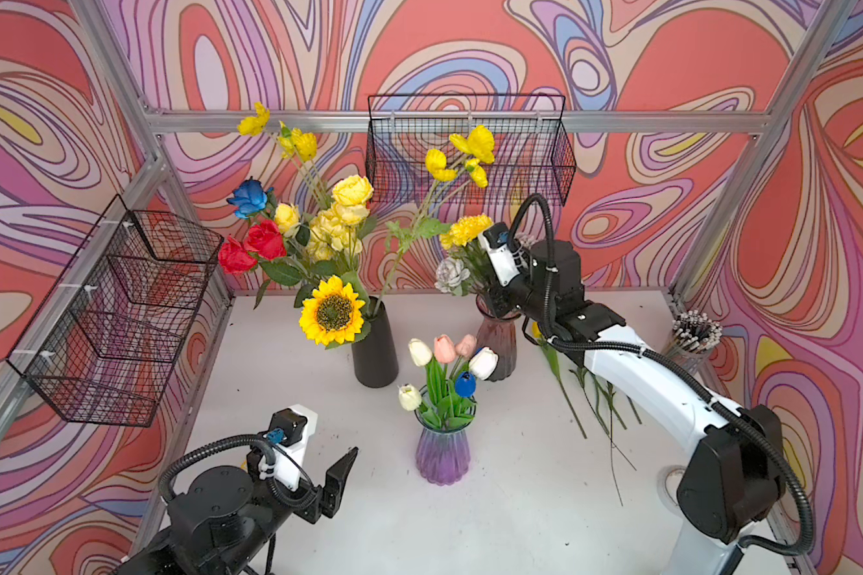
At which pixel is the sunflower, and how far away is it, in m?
(331, 316), 0.667 m
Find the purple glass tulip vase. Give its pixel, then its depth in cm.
(441, 459), 96.5 cm
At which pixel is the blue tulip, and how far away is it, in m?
(467, 382), 0.676 m
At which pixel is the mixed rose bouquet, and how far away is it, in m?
(288, 247), 0.708 m
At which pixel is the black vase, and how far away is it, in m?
(375, 354), 0.986 m
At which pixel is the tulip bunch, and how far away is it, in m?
(452, 369), 0.778 m
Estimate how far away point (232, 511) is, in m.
0.431
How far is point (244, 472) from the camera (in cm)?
46.4
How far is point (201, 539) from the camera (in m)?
0.429
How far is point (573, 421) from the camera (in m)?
0.990
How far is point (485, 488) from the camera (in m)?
0.906
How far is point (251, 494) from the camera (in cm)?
44.6
